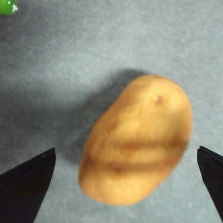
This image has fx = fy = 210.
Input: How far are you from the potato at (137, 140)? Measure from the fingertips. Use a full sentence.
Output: Measured at the fingertips, my distance to the potato at (137, 140) is 0.016 meters.
